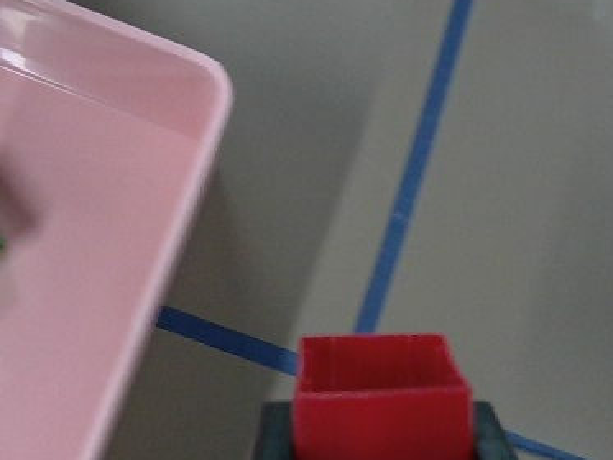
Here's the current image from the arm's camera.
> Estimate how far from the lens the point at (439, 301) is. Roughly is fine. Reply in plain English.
I'd say 353 millimeters.
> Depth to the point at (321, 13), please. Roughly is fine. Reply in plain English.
About 364 millimeters.
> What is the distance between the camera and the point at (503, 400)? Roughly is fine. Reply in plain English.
Its depth is about 351 millimeters.
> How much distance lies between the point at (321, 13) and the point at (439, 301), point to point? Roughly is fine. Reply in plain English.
Best guess: 148 millimeters.
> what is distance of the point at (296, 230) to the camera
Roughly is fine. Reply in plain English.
Its depth is about 353 millimeters.
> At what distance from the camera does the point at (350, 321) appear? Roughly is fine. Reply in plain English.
The depth is 350 millimeters.
